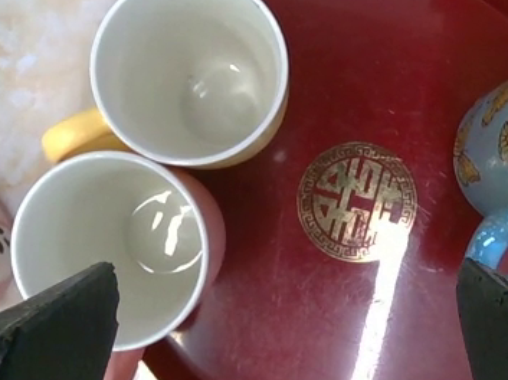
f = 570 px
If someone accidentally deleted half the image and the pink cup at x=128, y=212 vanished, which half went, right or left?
left
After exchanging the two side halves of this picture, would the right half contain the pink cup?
yes
